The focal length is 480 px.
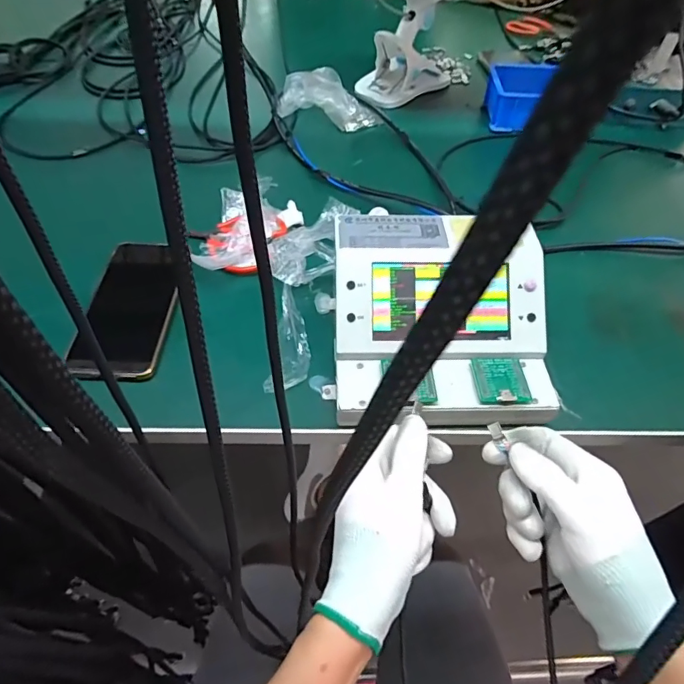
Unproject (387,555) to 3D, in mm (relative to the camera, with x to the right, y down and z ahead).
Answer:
(28, 129, 293)

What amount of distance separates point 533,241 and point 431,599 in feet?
1.204

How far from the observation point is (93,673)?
40.4 cm

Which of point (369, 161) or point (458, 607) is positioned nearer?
point (458, 607)

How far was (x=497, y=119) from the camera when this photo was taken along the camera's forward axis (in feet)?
2.154

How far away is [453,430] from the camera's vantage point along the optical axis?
36.4 cm

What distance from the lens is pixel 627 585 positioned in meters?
0.278

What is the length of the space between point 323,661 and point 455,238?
1.023 feet

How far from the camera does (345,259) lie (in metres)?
0.385

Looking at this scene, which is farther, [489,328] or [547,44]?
[547,44]

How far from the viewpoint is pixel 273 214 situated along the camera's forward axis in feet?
1.681

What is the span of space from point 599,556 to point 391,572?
0.122 metres

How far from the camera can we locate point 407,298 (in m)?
0.390

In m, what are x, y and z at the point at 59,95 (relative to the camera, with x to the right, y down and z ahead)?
(-0.398, -0.347, 0.681)

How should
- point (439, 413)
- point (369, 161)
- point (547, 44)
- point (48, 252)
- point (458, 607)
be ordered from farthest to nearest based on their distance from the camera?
point (547, 44)
point (369, 161)
point (458, 607)
point (439, 413)
point (48, 252)

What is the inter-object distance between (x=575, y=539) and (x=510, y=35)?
0.882 meters

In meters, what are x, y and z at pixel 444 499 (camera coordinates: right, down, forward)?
(0.072, 0.110, 0.338)

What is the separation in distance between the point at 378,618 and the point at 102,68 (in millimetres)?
832

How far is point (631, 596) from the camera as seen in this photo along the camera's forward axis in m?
0.277

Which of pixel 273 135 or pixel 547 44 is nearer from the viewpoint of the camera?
pixel 273 135

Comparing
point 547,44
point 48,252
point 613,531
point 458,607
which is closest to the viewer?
point 48,252

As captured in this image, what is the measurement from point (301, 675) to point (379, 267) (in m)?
0.278

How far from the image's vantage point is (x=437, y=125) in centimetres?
69.4
